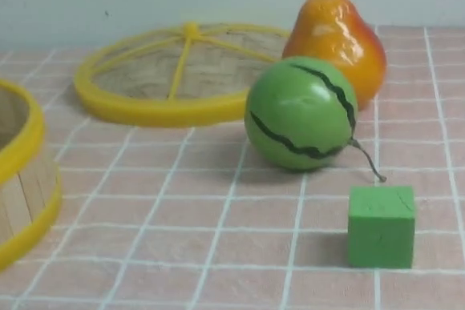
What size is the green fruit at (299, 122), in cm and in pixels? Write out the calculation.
Actual size ≈ 7.6 cm
Endpoints: (295, 170), (306, 57)
Size in the image = sqrt((306 - 295)^2 + (170 - 57)^2) = 114 px
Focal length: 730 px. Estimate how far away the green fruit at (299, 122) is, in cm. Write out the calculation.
Depth = focal length * actual size / size in the image = 730 * 7.6 / 114 = 48.7 cm
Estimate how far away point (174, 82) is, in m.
0.63
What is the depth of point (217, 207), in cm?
48.3
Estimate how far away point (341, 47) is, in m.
0.55
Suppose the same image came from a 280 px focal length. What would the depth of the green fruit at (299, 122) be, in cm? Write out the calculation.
Depth = focal length * actual size / size in the image = 280 * 7.6 / 114 = 18.7 cm
